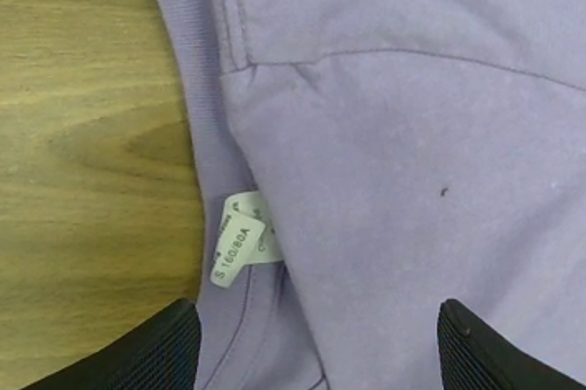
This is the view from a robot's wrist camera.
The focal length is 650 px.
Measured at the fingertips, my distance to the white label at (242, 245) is 73 millimetres.
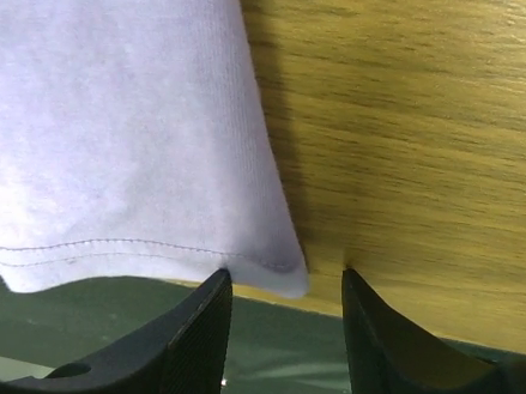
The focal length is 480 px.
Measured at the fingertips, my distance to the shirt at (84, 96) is 77 millimetres.
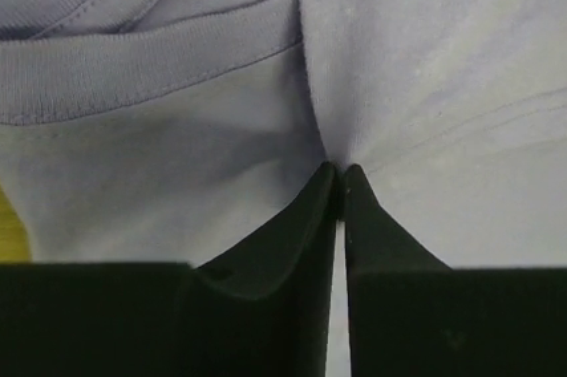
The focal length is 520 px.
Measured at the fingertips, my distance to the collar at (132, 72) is 61 millimetres.
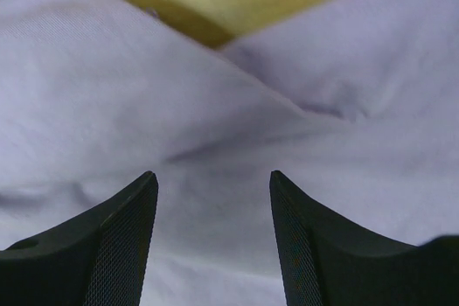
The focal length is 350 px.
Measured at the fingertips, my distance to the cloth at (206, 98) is 35 millimetres.
